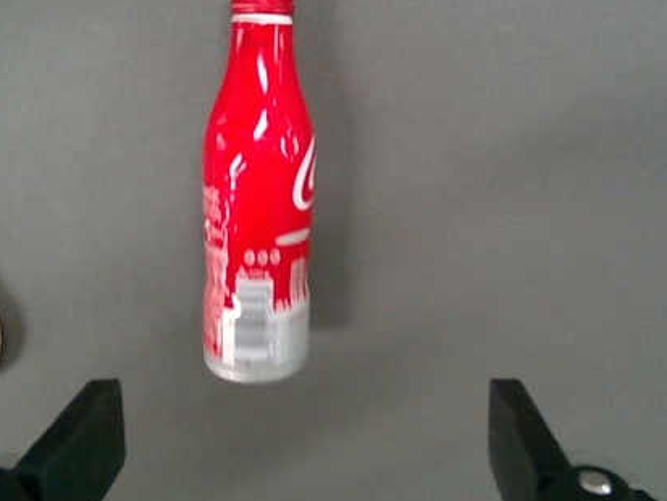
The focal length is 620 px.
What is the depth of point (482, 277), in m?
0.331
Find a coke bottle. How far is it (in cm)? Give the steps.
Pixel: (257, 238)
Opposite edges: (204, 176), (314, 176)
Size in pixels = 314 - 204 = 110 px
Physical size: about 4.9 cm
Depth = focal length * physical size / size in pixels = 620 * 4.9 / 110 = 27.6 cm
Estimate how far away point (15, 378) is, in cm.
34.5
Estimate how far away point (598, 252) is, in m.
0.327
